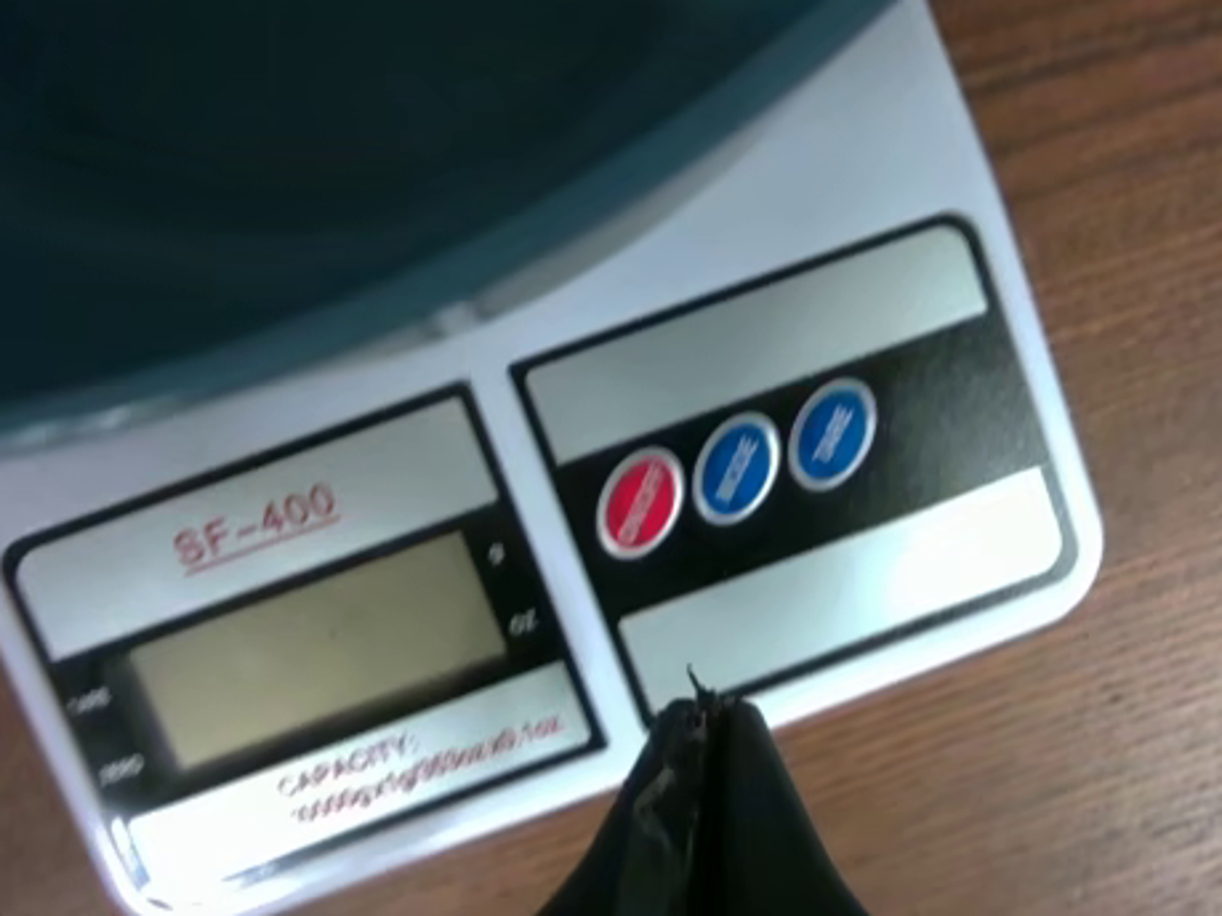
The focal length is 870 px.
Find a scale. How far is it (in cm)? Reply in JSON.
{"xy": [363, 589], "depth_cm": 12.1}
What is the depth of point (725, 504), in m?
0.12
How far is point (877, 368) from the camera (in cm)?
12.3
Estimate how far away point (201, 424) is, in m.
0.12
